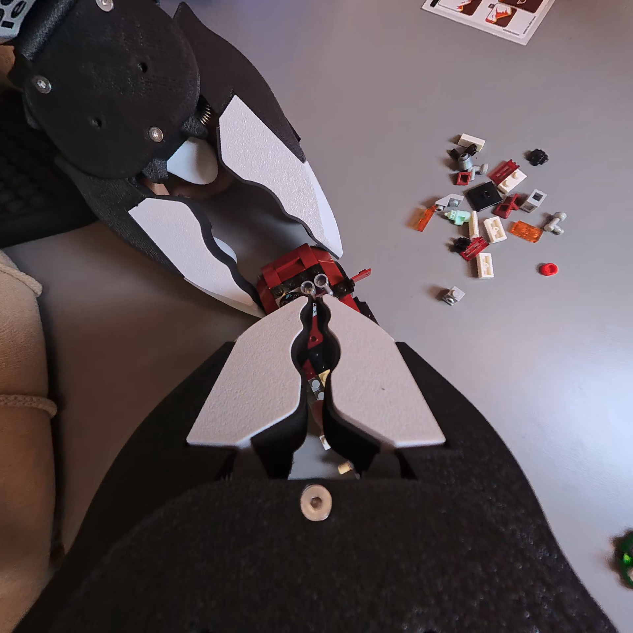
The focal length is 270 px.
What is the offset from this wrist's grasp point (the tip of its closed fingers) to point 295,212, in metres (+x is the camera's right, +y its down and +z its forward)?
(-0.011, -0.048, -0.001)

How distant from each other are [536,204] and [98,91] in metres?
0.24

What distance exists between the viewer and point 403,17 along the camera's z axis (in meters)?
0.21

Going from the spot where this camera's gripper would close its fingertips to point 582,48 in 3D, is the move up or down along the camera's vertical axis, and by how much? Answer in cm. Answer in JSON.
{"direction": "up", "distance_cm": 17.9}

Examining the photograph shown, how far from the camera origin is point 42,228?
21.7 cm

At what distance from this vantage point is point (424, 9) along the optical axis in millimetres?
207

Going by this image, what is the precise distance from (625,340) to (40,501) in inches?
14.93

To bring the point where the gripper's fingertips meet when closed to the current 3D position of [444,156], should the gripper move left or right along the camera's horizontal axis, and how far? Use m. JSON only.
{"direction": "right", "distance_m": 0.091}

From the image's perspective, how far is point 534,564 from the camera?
0.145 feet

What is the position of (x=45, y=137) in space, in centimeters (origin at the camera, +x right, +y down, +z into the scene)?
(-22.1, -14.6, 21.6)

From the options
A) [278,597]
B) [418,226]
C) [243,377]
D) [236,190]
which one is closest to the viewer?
[278,597]

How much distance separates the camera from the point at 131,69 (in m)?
0.11

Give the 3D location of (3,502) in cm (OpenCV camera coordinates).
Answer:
(-18.6, 11.0, 15.8)

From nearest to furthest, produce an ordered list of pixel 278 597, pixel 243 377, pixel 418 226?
pixel 278 597, pixel 243 377, pixel 418 226

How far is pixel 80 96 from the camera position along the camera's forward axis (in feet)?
0.36

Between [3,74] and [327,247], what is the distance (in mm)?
287

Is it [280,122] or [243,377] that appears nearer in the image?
[243,377]

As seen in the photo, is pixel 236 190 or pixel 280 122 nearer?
pixel 280 122

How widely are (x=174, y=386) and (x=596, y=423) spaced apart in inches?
10.63

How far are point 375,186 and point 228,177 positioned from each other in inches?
4.07

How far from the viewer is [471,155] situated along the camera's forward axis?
183 mm

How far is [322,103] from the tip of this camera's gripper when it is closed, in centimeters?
17.2

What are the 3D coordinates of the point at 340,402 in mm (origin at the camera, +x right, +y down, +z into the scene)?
(7, 24, 74)

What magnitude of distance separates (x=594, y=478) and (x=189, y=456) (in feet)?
0.71

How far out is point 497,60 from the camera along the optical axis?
19.3cm

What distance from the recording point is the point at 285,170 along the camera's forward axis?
0.440ft
